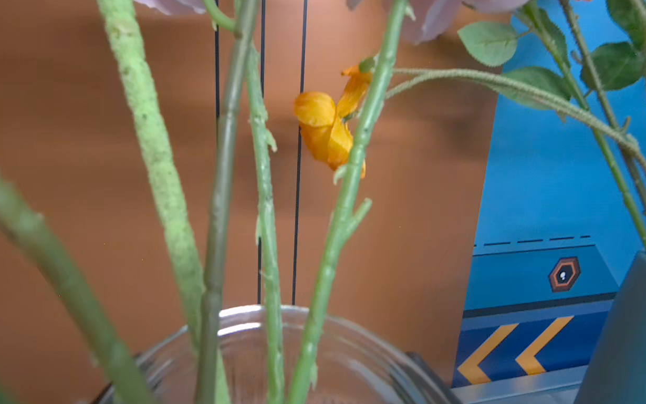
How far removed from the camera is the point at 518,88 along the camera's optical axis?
0.773ft

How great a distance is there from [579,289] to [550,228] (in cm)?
10.2

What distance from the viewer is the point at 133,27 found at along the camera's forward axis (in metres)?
0.075

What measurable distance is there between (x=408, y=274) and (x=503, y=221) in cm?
12.1

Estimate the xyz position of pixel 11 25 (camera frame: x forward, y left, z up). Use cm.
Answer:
(21.6, 22.3, 11.8)

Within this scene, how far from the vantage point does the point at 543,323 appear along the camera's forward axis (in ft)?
1.621

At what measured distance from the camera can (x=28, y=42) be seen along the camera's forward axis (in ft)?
0.731

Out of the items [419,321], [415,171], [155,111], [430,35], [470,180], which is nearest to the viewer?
[155,111]

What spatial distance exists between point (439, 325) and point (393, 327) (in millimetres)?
58

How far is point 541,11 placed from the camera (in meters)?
0.278

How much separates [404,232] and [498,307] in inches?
6.59

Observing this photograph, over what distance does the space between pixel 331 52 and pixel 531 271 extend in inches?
13.57

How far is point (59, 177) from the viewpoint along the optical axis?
25.7cm

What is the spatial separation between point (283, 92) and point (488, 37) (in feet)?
0.515

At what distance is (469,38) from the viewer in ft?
0.837

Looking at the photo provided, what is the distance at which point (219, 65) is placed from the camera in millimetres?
273

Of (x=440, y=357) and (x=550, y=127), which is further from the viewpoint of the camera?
(x=440, y=357)

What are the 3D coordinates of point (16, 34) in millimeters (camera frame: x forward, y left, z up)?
(219, 221, 112)

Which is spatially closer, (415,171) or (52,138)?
(52,138)

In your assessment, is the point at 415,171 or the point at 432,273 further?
the point at 432,273

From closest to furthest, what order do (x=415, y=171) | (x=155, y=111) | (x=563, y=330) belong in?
(x=155, y=111)
(x=415, y=171)
(x=563, y=330)

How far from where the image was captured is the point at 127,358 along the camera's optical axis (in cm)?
7.2

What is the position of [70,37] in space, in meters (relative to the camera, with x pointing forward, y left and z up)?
(0.231, 0.187, 0.114)
